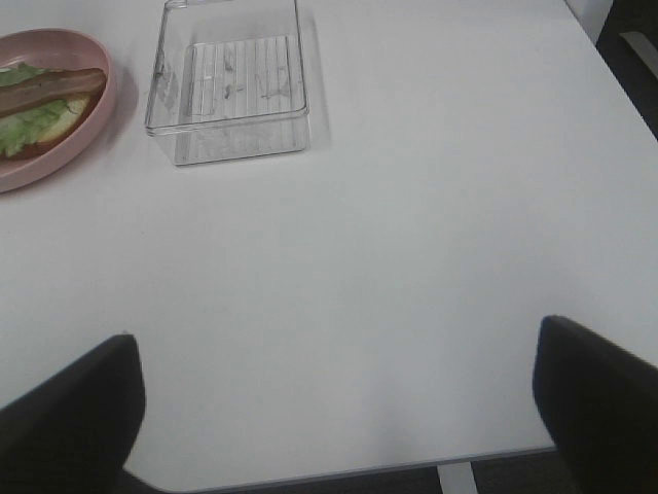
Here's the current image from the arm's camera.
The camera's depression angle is 57 degrees.
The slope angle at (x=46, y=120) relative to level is 14 degrees.
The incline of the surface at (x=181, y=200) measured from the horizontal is 0 degrees.
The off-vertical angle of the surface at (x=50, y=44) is 35 degrees.
